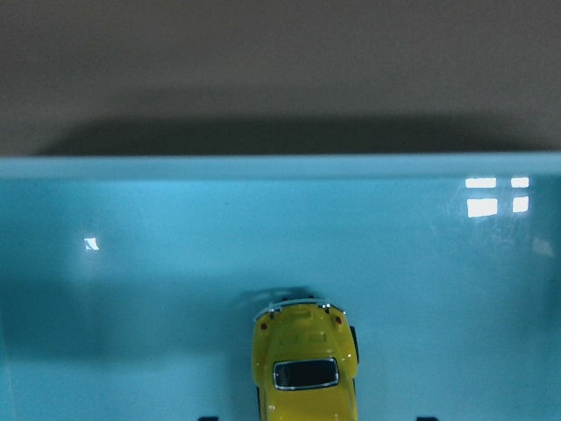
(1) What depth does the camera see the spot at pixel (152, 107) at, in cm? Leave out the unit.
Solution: 18.3
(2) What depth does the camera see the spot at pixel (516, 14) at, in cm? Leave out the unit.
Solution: 17.7
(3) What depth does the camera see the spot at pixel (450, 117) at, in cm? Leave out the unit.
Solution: 18.5
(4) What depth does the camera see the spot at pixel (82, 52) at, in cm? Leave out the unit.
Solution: 17.9
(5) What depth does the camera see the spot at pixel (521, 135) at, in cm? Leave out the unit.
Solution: 18.6
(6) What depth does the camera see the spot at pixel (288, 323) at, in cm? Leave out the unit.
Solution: 17.6
